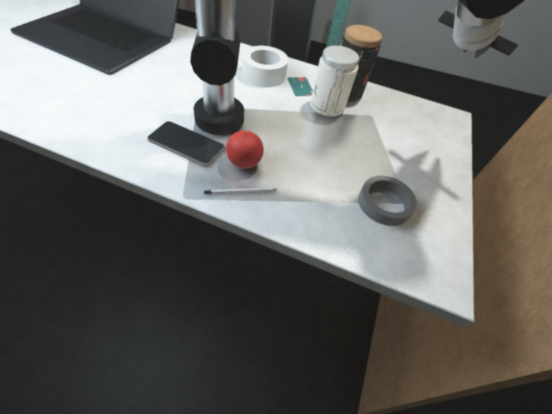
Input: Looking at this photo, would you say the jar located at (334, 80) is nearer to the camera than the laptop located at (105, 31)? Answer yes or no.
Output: Yes.
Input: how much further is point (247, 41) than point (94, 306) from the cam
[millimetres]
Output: 1139 mm.
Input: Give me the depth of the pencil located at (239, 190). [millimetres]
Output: 552 mm.
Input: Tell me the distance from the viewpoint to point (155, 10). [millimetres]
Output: 845 mm.
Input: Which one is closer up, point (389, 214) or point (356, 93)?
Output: Point (389, 214).
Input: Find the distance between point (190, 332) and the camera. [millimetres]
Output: 1278 mm.
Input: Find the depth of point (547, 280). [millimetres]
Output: 520 mm.
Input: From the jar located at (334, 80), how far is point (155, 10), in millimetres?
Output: 563 mm.
